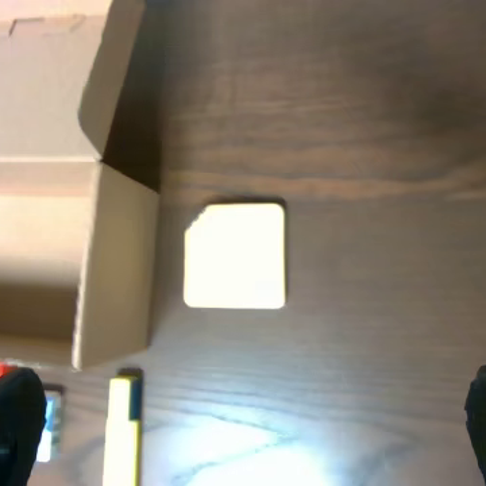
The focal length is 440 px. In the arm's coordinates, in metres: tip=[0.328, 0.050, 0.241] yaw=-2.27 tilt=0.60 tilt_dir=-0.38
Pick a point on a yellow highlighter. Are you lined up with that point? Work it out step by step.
Yellow highlighter: at (124, 420)
Spot straight below the gripper: (320, 329)
Gap right in the picture ~ -0.159 m
Gap up in the picture ~ -0.076 m
Picture right, in the arm's axes = (cos(yaw), sin(yaw)) = (cos(-2.27), sin(-2.27)) = (-0.644, -0.765)
Picture up, in the arm's axes = (-sin(yaw), cos(yaw)) = (0.765, -0.644)
Move = gap right * picture right + gap up * picture up = -0.159 * (-0.644, -0.765) + (-0.076) * (0.765, -0.644) = (0.044, 0.171) m
New position = tip + move = (0.328, 0.050) + (0.044, 0.171) = (0.372, 0.221) m
Length of the move = sqrt(0.044**2 + 0.171**2) = 0.177 m
Lined up (within 0.02 m)? 0.177 >= 0.02, so no
